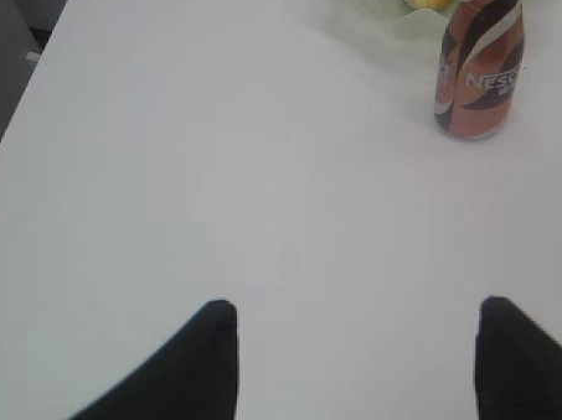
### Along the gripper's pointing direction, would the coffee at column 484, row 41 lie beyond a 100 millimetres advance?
Yes

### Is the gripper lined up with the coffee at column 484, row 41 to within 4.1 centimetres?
No

